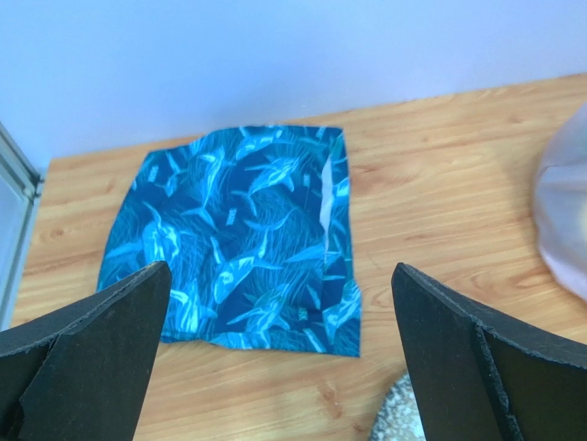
The depth gap between the surface at (412, 339) and the farther surface at (203, 33) is 38 cm.
The depth gap between the surface at (161, 78) and the farther surface at (457, 79) is 10 cm.
From where the picture was taken, the surface at (148, 73) is about 53 cm away.
Going straight from the surface at (457, 79) to the surface at (203, 33) covers 40 cm.
The camera is separated from the surface at (371, 177) by 54 cm.
A straight line from the surface at (148, 73) to the surface at (371, 177) would be 33 cm long.
The surface at (524, 138) sits 58 cm from the camera.
